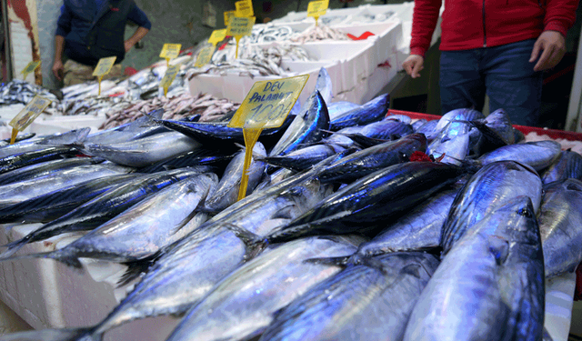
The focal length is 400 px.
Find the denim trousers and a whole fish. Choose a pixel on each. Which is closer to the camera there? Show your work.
Denim trousers: pixel (493, 81), depth ≈ 160.5 cm
Whole fish: pixel (140, 225), depth ≈ 68.0 cm
Depths: 68.0 < 160.5
Closer: whole fish
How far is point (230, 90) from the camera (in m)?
2.109
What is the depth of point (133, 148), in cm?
99.7
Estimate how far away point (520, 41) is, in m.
1.522
